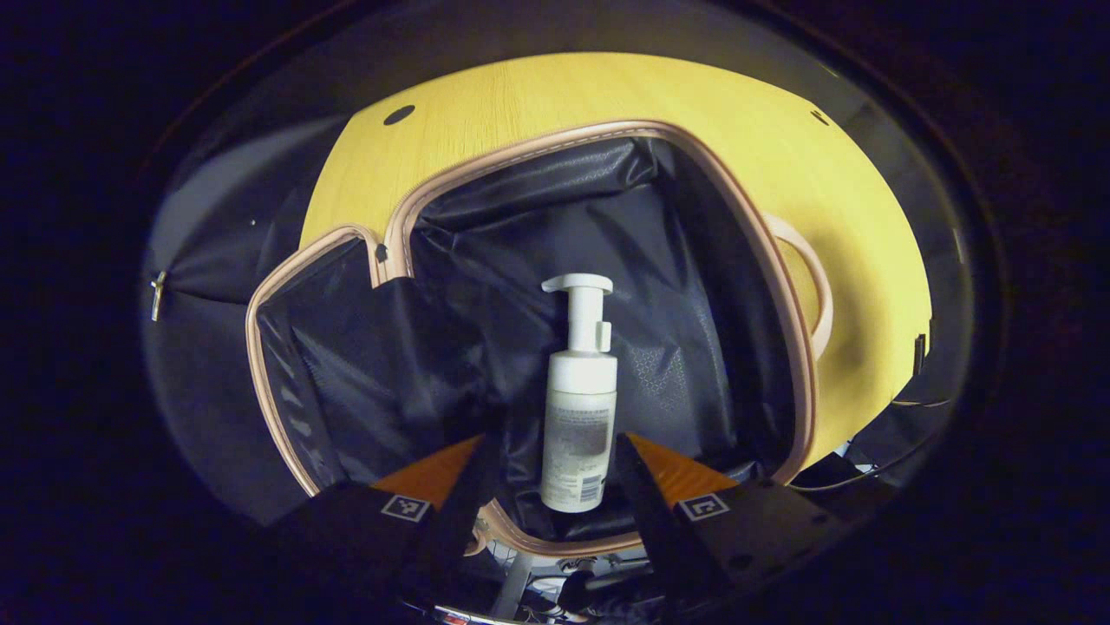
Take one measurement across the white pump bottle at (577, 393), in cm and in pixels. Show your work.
Actual size ≈ 4.1 cm
Opposite edges: (548, 393), (616, 393)
Apparent size = 616 - 548 = 68 px
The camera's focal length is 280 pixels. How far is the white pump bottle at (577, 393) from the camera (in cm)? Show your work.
Depth = focal length × actual size / apparent size = 280 × 4.1 / 68 = 16.9 cm
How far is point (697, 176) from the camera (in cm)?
14.9
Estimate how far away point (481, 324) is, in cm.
20.0
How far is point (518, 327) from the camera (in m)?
0.200
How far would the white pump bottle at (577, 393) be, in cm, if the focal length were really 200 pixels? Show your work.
Depth = focal length × actual size / apparent size = 200 × 4.1 / 68 = 12.1 cm
